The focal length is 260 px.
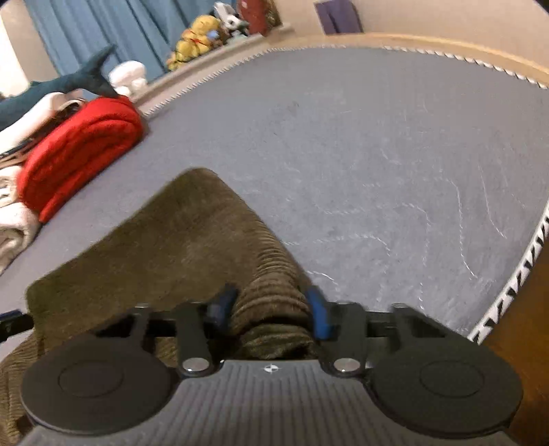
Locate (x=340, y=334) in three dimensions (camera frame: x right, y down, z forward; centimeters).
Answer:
(2.1, 3.2, 7.3)

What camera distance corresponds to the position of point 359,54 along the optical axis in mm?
691

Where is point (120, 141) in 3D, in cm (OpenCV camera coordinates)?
(-54.5, -32.3, 77.1)

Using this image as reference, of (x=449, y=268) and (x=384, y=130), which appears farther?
(x=384, y=130)

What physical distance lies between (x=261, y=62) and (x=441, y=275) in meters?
1.254

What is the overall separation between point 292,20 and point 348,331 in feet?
5.765

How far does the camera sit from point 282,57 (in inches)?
38.72

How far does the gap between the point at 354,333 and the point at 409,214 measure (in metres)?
0.186

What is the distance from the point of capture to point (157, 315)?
0.281 feet

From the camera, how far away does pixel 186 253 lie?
8.87 inches

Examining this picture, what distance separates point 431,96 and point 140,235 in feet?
1.680

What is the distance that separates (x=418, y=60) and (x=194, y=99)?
34.27 inches

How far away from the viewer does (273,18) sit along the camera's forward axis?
1155 millimetres

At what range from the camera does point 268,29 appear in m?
1.190

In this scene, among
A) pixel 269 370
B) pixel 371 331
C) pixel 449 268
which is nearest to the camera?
pixel 269 370

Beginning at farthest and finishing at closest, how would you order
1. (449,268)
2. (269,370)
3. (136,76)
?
(136,76) > (449,268) > (269,370)

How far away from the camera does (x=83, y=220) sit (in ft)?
1.817

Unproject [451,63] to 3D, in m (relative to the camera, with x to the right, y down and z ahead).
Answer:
(0.478, -0.445, 0.446)

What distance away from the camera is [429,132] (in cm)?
29.1

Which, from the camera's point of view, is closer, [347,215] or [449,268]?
[449,268]

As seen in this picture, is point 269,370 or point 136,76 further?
point 136,76

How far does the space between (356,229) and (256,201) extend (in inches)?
5.29

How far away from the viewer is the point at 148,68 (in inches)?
60.30
